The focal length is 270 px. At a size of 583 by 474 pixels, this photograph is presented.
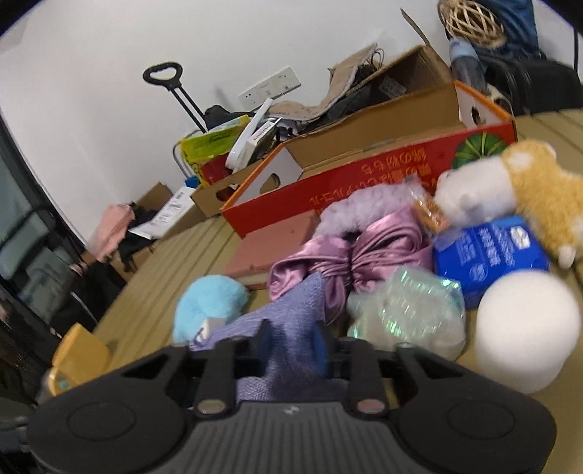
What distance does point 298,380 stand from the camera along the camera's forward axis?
12.2cm

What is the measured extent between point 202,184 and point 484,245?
0.569 metres

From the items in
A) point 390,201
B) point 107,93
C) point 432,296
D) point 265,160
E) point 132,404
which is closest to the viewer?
point 132,404

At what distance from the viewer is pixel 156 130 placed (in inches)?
45.91

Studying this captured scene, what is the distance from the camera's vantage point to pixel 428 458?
0.036 metres

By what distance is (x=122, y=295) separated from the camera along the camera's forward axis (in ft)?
1.995

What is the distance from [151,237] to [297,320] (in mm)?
866

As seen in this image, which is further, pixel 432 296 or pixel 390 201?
pixel 390 201

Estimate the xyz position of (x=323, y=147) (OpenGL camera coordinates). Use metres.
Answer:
(0.054, 0.203, -0.443)

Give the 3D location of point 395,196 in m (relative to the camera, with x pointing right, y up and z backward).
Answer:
(0.081, 0.053, -0.199)

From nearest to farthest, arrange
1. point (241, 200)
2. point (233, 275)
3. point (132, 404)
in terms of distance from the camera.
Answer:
point (132, 404)
point (233, 275)
point (241, 200)

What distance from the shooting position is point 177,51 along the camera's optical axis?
83.6 centimetres

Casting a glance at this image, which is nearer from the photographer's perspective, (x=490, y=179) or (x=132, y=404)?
(x=132, y=404)

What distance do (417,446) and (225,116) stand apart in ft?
3.255

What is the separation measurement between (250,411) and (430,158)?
0.732 feet

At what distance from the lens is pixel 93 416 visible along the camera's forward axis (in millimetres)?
42

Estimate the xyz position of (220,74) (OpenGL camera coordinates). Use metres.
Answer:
(-0.296, 0.780, -0.893)

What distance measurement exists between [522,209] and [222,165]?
20.73 inches

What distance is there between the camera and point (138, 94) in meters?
1.026

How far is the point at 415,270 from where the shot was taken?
0.136 meters

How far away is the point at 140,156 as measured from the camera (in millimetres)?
1312

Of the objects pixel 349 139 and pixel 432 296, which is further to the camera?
pixel 349 139

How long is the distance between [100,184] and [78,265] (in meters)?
0.999
